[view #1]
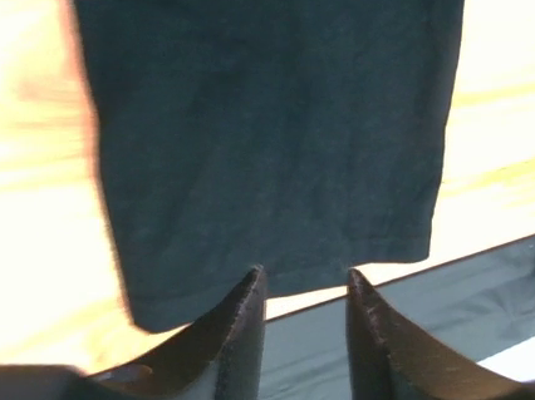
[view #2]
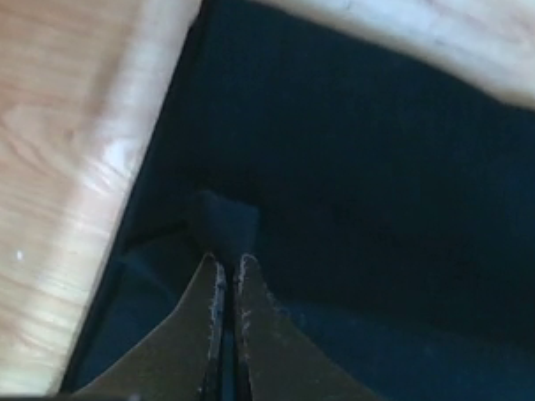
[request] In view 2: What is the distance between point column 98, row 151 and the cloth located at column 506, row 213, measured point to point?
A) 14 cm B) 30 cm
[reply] A) 14 cm
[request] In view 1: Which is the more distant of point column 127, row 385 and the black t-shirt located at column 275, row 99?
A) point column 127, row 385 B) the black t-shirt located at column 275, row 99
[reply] B) the black t-shirt located at column 275, row 99
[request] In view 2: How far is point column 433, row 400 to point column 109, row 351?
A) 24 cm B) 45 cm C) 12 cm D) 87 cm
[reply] C) 12 cm
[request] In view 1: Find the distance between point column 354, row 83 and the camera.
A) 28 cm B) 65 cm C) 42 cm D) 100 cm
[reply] A) 28 cm
